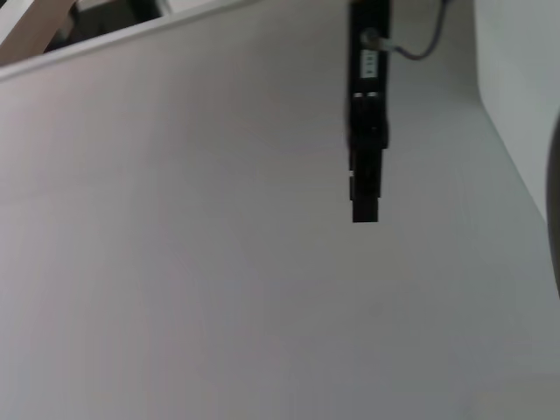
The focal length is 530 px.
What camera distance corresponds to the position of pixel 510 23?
2.085ft

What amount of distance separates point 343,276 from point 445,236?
14.3cm

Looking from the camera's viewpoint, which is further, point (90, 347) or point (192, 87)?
point (192, 87)

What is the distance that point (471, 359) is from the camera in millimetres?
606

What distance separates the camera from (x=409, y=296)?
2.195ft

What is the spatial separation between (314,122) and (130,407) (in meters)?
0.513

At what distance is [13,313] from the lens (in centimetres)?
85.1

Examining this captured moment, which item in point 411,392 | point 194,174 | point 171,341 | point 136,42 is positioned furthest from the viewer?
point 136,42

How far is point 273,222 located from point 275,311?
0.143 metres

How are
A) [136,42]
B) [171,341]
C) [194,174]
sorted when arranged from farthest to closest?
[136,42] → [194,174] → [171,341]

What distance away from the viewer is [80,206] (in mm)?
943

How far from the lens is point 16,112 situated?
1.168 meters

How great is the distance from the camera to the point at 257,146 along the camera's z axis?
89.5 centimetres

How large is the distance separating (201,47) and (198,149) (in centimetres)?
28.2

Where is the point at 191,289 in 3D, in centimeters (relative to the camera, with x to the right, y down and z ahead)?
(-12.1, 11.2, 77.5)

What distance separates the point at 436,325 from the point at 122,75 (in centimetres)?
82.0

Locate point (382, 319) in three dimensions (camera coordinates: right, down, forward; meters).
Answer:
(0.134, 0.133, 0.662)

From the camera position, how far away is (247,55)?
1.042 m

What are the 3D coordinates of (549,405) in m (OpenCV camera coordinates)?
(0.285, 0.201, 0.557)

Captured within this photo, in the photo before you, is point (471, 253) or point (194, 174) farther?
point (194, 174)

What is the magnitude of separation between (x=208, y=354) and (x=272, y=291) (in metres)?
0.118

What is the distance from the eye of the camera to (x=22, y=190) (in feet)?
3.326
